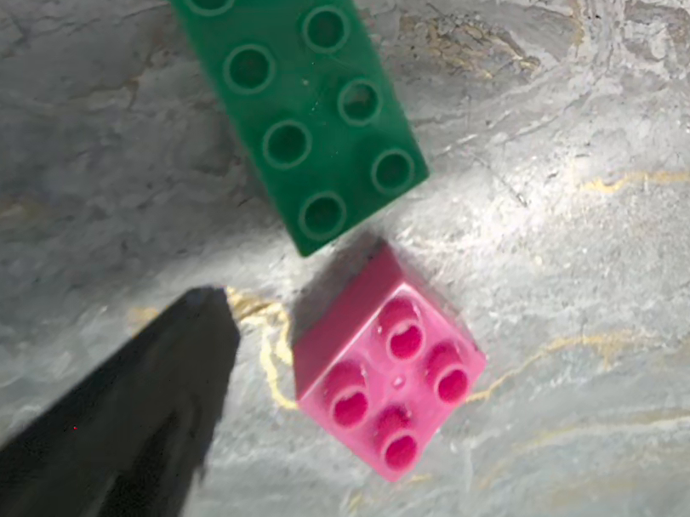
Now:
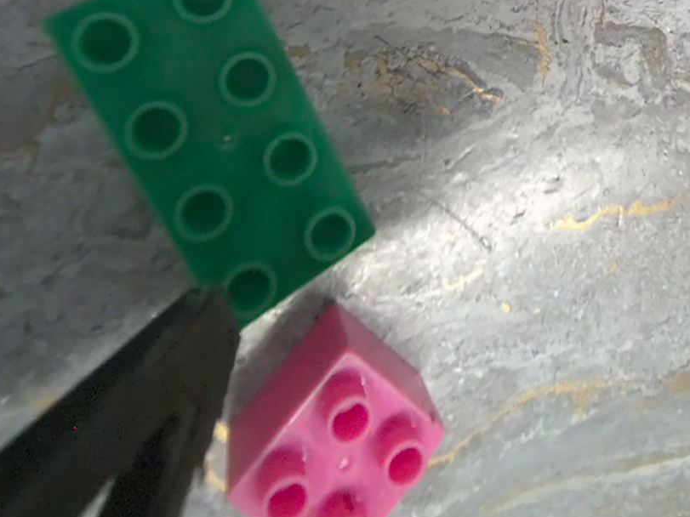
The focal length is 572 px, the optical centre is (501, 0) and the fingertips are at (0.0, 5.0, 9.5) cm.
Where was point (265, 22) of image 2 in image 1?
out of view
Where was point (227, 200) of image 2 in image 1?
[307, 134]
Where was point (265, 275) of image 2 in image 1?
[336, 204]
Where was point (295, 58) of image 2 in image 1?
[360, 18]
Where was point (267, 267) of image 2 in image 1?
[338, 197]
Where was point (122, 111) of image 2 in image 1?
[220, 52]
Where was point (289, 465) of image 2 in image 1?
[352, 377]
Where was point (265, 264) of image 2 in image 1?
[336, 194]
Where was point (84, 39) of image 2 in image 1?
out of view
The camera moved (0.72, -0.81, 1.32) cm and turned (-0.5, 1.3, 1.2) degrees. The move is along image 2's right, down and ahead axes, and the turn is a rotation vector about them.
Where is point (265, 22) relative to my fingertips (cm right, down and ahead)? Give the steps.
Same point in image 1: out of view, so can't triangulate
Estimated depth ~ 10.8 cm
Right of the camera = (x - centre x) * depth / focal length = (265 - 501) * 10.8 / 572 = -4.5 cm
Down from the camera = (y - centre y) * depth / focal length = (22 - 0) * 10.8 / 572 = 0.4 cm
Offset = (right, down, depth) - fingertips = (-4.5, 0.4, 10.8) - (0.0, 5.0, 9.5) = (-4.5, -4.6, 1.3) cm
Is that point where the fingertips would close? no
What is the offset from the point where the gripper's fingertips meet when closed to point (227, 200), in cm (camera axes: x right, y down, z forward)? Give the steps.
Same point in image 1: (307, 134)
Lens distortion: small
Corrected for the turn = (307, 134) rotated by (0.5, -1.3, -1.2) degrees = (296, 134)
Disparity in x = 296 - 227 = 69 px
Pixels from centre = 296 - 501 = -205 px
Depth = (focal length * move right - pixels from centre * move ahead) / disparity = (572 * 0.72 - (-205) * 1.32) / 69 = (411.84 - (-270.6)) / 69 = 682.44 / 69 = 9.9 cm
Right of the camera ~ -4.7 cm
Down from the camera ~ 3.2 cm
Offset = (right, down, depth) - fingertips = (-4.7, 3.2, 9.9) - (0.0, 5.0, 9.5) = (-4.7, -1.8, 0.4) cm
Is that point where the fingertips would close? maybe
